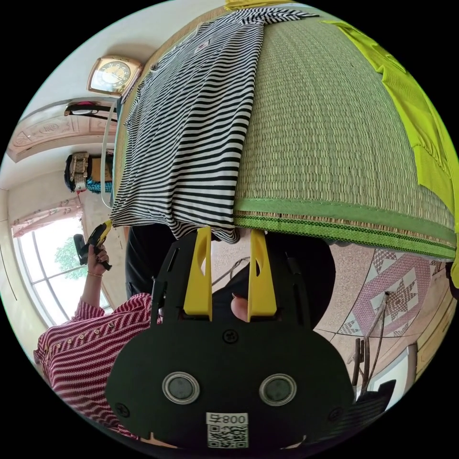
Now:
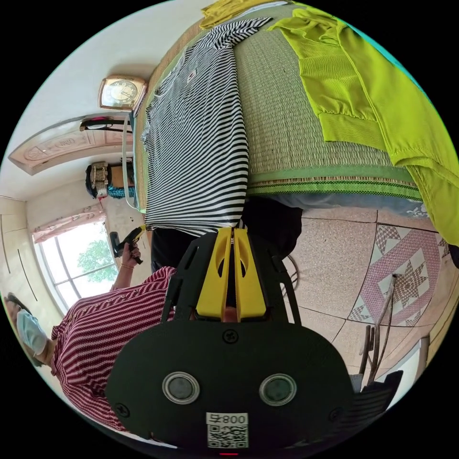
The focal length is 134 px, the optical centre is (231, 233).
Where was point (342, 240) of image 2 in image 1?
[340, 258]
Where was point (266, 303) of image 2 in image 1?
on the gripper
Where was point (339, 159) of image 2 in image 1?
[422, 210]
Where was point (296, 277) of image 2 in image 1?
hidden
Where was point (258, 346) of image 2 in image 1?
on the gripper
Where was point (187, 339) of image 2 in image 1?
on the gripper
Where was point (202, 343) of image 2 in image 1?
on the gripper
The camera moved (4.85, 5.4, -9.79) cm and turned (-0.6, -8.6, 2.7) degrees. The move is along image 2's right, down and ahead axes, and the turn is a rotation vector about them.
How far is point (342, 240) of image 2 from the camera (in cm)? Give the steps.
In image 1: (340, 258)
Lens distortion: too large to triangulate
Depth ≈ 52.0 cm
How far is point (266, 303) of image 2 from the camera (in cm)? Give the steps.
In image 1: it moves with the camera, so can't triangulate
Depth ≈ 6.2 cm
